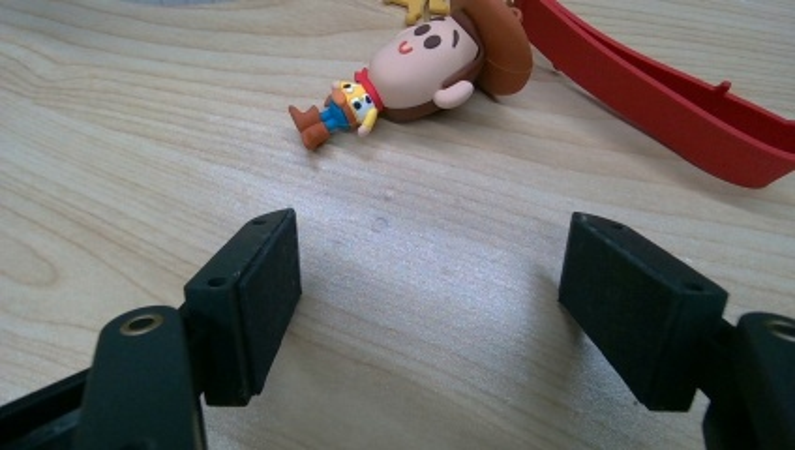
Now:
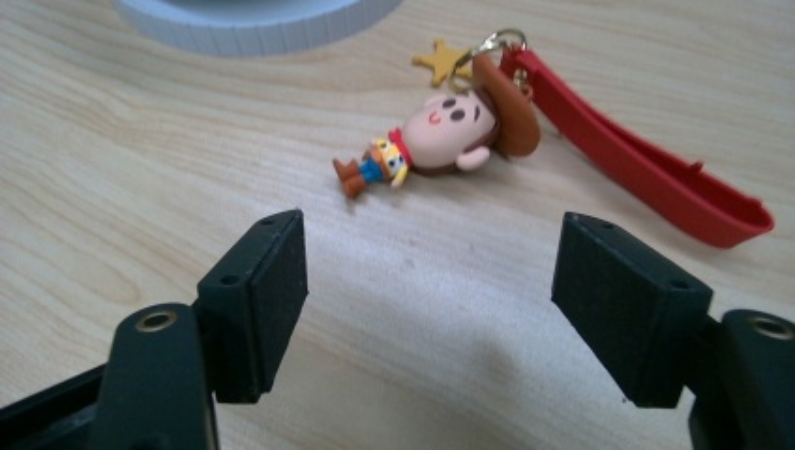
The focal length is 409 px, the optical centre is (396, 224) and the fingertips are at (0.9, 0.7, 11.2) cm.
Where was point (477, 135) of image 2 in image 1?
[457, 67]
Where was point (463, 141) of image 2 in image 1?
[441, 74]
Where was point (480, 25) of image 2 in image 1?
out of view
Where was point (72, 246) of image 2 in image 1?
out of view
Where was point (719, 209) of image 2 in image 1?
[751, 138]
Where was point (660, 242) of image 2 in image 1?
[680, 185]
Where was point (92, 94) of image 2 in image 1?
[10, 52]
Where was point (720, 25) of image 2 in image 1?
out of view
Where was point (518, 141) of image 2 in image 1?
[506, 75]
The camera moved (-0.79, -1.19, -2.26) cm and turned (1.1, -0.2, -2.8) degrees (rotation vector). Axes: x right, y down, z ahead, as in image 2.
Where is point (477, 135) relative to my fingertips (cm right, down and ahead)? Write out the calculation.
Match in image 1: (457, 67)
Lens distortion: small
Without the rotation = (457, 67) rotated by (-1.1, 0.2, 2.8) degrees = (465, 79)
Parallax in y = 79 − 135 = -56 px
Pixels from centre = 79 − 224 = -145 px
Depth = (focal length × move down − pixels from centre × move ahead) ÷ parallax = (409 × (-1.19) − (-145) × (-2.26)) ÷ (-56) = (-486.71 − 327.7) ÷ (-56) = -814.41 ÷ (-56) = 14.5 cm
Right of the camera = (x − centre x) × depth ÷ focal length = (477 − 396) × 14.5 ÷ 409 = 2.9 cm
Down from the camera = (y − centre y) × depth ÷ focal length = (135 − 224) × 14.5 ÷ 409 = -3.2 cm
From the fingertips = (right, down, depth) − fingertips = (2.9, -3.2, 14.5) − (0.9, 0.7, 11.2) = (2.0, -3.9, 3.3) cm
Between the fingers? no
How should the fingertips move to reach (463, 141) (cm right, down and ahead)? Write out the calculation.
Match in image 1: (441, 74)
Lens distortion: small
Without the rotation = (441, 74) rotated by (-1.1, 0.2, 2.8) degrees = (449, 85)
Parallax in y = 85 − 141 = -56 px
Pixels from centre = 85 − 224 = -139 px
Depth = (focal length × move down − pixels from centre × move ahead) ÷ parallax = (409 × (-1.19) − (-139) × (-2.26)) ÷ (-56) = (-486.71 − 314.14) ÷ (-56) = -800.85 ÷ (-56) = 14.3 cm
Right of the camera = (x − centre x) × depth ÷ focal length = (463 − 396) × 14.3 ÷ 409 = 2.3 cm
Down from the camera = (y − centre y) × depth ÷ focal length = (141 − 224) × 14.3 ÷ 409 = -2.9 cm
From the fingertips = (right, down, depth) − fingertips = (2.3, -2.9, 14.3) − (0.9, 0.7, 11.2) = (1.4, -3.6, 3.1) cm
Between the fingers? no
